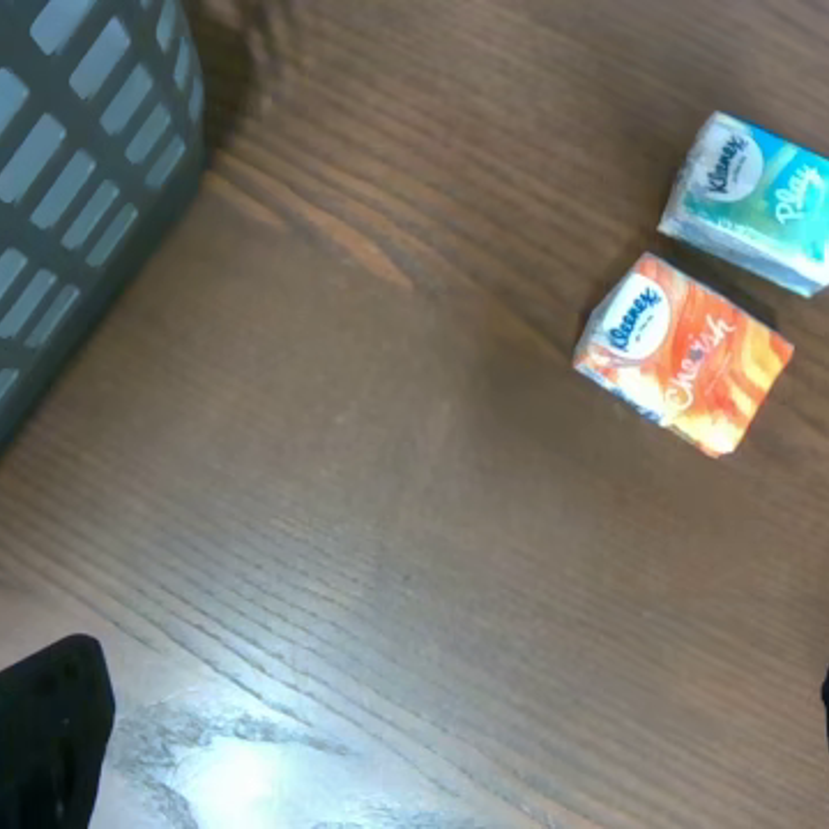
Q: To spot the orange pack at [678, 353] near the end of an edge-to-edge sweep of the photo, should the sweep begin at the right or left edge?
A: left
Q: After a left-right mirror of this image, would the small teal-green packet at [770, 203] sit in the left or right half?
A: left
Q: With pixel rows counted downward from the top edge, which has the smaller row number, the orange pack at [678, 353] or the small teal-green packet at [770, 203]?
A: the small teal-green packet
Q: After mirroring the image left-to-right, which would appear higher, the small teal-green packet at [770, 203] or the orange pack at [678, 353]?
A: the small teal-green packet
